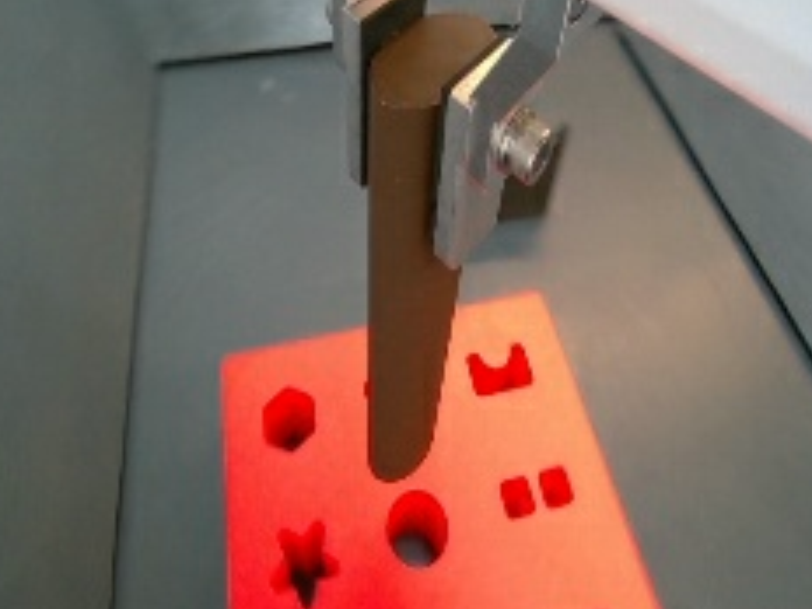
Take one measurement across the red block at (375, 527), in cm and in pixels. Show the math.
True span ≈ 22.8 cm
Opposite edges: (229, 533), (625, 519)
Apparent span = √((625 − 229)² + (533 − 519)²) = 396 px
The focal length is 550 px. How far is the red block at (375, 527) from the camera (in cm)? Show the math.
Depth = focal length × true span / apparent span = 550 × 22.8 / 396 = 31.7 cm
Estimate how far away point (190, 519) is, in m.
0.36
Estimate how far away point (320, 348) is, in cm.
36.9
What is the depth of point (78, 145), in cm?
44.6
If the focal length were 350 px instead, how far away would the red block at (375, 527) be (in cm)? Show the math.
Depth = focal length × true span / apparent span = 350 × 22.8 / 396 = 20.2 cm
